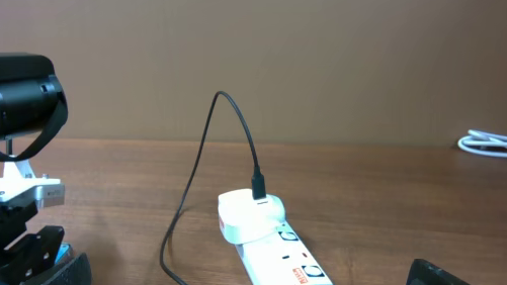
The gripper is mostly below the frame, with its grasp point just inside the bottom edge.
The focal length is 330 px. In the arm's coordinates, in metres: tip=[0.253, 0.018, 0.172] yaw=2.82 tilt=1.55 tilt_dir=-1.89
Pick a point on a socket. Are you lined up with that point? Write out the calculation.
Socket: pixel (285, 276)
Spot straight below the gripper: below the image
Offset right in the image ~ 0.031 m
Offset up in the image ~ 0.155 m
Image right, in the arm's axes = (cos(yaw), sin(yaw)) = (cos(2.82), sin(2.82)) = (-0.949, 0.316)
Image up, in the arm's axes = (-sin(yaw), cos(yaw)) = (-0.316, -0.949)
Move = offset right * image right + offset up * image up = 0.031 * (-0.949, 0.316) + 0.155 * (-0.316, -0.949) = (-0.078, -0.137) m
Target = tip + move = (0.253, 0.018) + (-0.078, -0.137) = (0.175, -0.119) m
Length of the move = sqrt((-0.078)**2 + (-0.137)**2) = 0.158 m
Lined up (within 0.02 m)? 0.158 >= 0.02, so no
